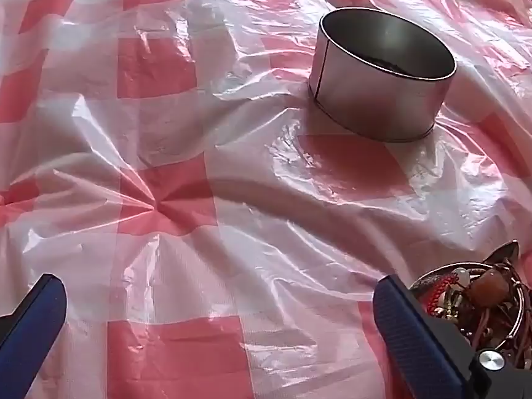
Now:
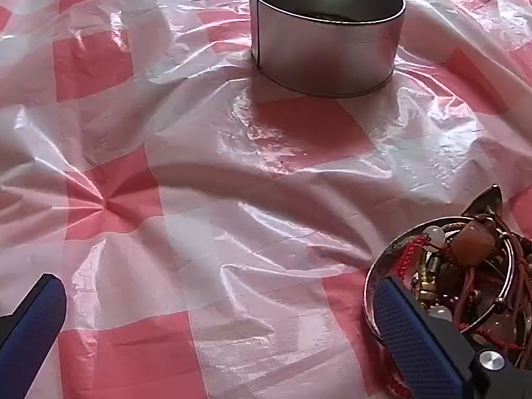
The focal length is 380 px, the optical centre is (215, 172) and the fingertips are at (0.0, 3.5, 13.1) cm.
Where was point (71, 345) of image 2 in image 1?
[122, 335]
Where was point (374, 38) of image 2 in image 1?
[425, 93]
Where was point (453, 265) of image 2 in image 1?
[471, 305]
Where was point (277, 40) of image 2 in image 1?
[338, 79]
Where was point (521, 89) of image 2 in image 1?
out of view
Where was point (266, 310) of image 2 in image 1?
[310, 323]
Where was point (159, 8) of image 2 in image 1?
[225, 26]
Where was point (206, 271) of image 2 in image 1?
[258, 281]
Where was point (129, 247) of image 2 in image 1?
[182, 249]
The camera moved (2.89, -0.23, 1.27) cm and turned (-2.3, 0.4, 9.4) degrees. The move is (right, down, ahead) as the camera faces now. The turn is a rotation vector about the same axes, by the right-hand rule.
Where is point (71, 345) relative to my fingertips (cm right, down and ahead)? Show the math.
Same point in image 1: (122, 335)
Lens distortion: too large to triangulate
Depth ≈ 13.6 cm
Right of the camera ≈ -5.9 cm
Down from the camera ≈ 7.1 cm
From the fingertips = (right, down, depth) − fingertips = (-5.9, 7.1, 13.6) − (0.0, 3.5, 13.1) = (-5.9, 3.6, 0.5) cm
Is that point where the fingertips would close? no
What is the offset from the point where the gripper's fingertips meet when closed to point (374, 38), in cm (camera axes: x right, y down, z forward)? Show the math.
Same point in image 1: (425, 93)
Lens distortion: too large to triangulate
Depth ≈ 18.8 cm
Right of the camera ≈ 8.8 cm
Down from the camera ≈ -7.4 cm
From the fingertips = (right, down, depth) − fingertips = (8.8, -7.4, 18.8) − (0.0, 3.5, 13.1) = (8.8, -10.9, 5.7) cm
Is that point where the fingertips would close? no
